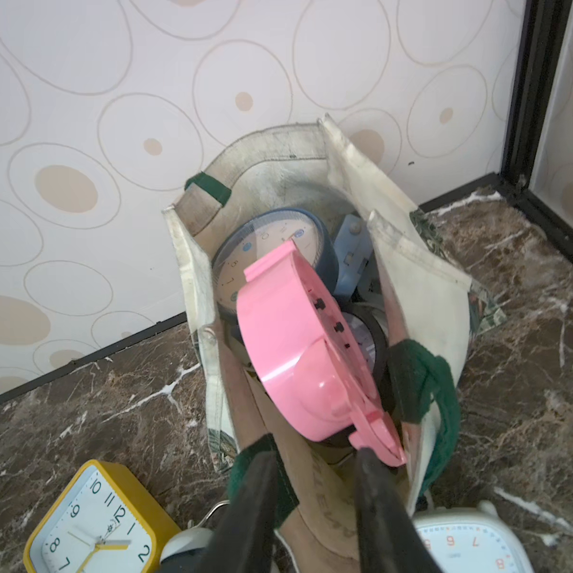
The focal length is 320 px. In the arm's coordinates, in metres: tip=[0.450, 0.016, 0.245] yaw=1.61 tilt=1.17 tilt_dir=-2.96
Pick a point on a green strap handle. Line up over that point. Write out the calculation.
Green strap handle: at (429, 392)
Going straight down, the gripper lands at: (406, 531)
Gap right in the image: about 0.037 m
Gap up in the image: about 0.039 m
Image right, in the arm's axes = (cos(yaw), sin(yaw)) = (cos(1.61), sin(1.61)) = (-0.039, 0.999)
Image up, in the arm's axes = (-sin(yaw), cos(yaw)) = (-0.999, -0.039)
Move = gap right * image right + gap up * image up = 0.037 * (-0.039, 0.999) + 0.039 * (-0.999, -0.039) = (-0.040, 0.035) m
Target = tip + move = (0.450, 0.016) + (-0.040, 0.035) = (0.410, 0.051) m
Length of the move = sqrt((-0.040)^2 + 0.035^2) = 0.053 m
Lined up to begin with (within 0.02 m)? 0.053 >= 0.02, so no
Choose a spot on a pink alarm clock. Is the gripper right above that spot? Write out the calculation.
Pink alarm clock: at (292, 347)
Going straight down, the gripper lands at: (406, 531)
Gap right in the image: about -0.026 m
Gap up in the image: about 0.061 m
Image right, in the arm's axes = (cos(yaw), sin(yaw)) = (cos(1.61), sin(1.61)) = (-0.039, 0.999)
Image up, in the arm's axes = (-sin(yaw), cos(yaw)) = (-0.999, -0.039)
Move = gap right * image right + gap up * image up = -0.026 * (-0.039, 0.999) + 0.061 * (-0.999, -0.039) = (-0.060, -0.028) m
Target = tip + move = (0.450, 0.016) + (-0.060, -0.028) = (0.390, -0.012) m
Length of the move = sqrt((-0.060)^2 + (-0.028)^2) = 0.066 m
Lined up (within 0.02 m)? 0.066 >= 0.02, so no
